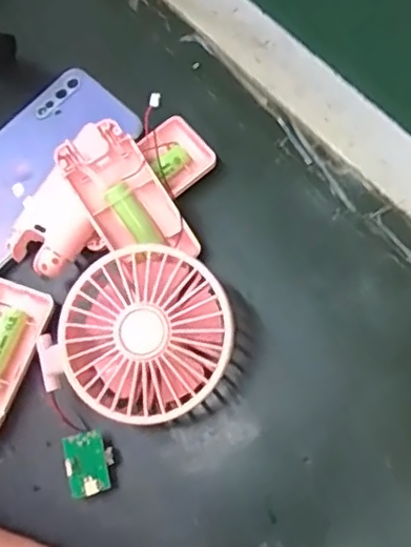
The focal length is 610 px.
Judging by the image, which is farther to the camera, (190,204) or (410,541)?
(190,204)

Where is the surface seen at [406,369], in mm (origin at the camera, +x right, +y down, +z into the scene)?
(110, 52, 334)

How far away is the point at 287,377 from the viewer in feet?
1.144

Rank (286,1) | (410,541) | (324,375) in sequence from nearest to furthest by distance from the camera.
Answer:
(410,541), (324,375), (286,1)

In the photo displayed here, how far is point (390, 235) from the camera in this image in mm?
350

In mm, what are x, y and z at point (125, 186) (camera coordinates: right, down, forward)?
(-46, -51, 350)

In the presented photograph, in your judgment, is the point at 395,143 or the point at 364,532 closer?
the point at 364,532

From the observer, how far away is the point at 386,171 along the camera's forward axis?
14.09 inches

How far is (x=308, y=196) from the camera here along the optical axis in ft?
1.199

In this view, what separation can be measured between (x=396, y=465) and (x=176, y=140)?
226 mm

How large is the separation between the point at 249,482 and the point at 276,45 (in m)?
0.270

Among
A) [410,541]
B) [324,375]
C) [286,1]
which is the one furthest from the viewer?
[286,1]

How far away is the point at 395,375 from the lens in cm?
33.5

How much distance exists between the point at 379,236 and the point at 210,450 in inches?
6.04

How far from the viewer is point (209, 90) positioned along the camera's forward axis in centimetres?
40.2

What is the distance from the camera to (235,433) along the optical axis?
34.5 cm

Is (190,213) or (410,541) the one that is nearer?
(410,541)

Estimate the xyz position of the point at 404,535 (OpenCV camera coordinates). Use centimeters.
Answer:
(9.9, 12.9, 31.2)

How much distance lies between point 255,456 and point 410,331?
10.8cm

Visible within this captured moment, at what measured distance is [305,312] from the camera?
354mm

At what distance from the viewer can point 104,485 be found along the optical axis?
339mm

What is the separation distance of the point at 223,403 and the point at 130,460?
5.9cm

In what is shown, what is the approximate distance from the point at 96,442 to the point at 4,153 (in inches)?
7.69
